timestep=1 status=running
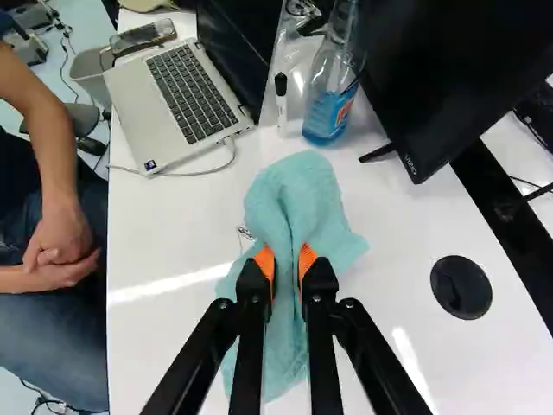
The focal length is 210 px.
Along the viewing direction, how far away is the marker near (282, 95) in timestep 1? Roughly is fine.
Around 312 millimeters.
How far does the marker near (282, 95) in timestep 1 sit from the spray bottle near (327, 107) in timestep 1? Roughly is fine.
Around 70 millimeters.
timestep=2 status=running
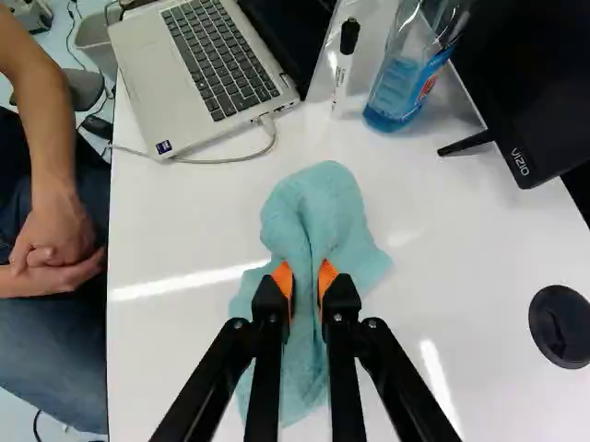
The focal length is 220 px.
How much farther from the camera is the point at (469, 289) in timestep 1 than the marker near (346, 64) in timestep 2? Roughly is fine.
49 millimeters.
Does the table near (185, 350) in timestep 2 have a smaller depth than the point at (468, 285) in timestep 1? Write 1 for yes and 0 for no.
1
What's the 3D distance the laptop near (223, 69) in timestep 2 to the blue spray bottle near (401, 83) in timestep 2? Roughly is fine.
Around 260 millimeters.
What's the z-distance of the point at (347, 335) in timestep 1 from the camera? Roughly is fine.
Around 117 millimeters.
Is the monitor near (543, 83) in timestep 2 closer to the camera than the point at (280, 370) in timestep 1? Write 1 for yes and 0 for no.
0
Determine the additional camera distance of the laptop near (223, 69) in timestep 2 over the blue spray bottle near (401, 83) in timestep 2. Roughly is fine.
Around 87 millimeters.
